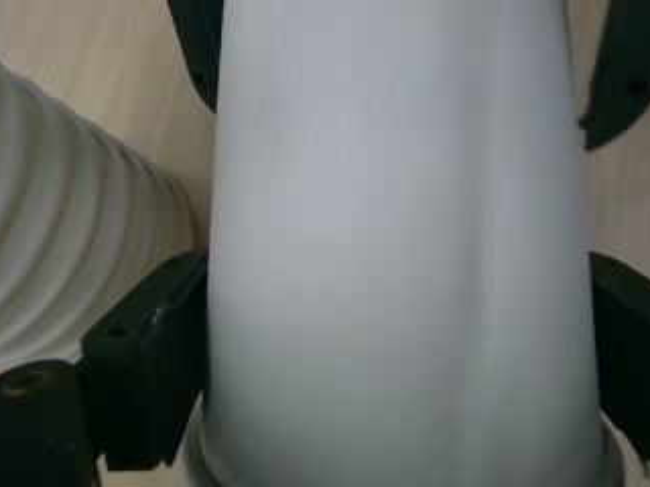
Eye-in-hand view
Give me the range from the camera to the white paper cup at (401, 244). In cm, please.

Roughly 5.6 centimeters

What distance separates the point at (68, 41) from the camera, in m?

Roughly 0.224 meters

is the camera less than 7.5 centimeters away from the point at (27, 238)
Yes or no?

No

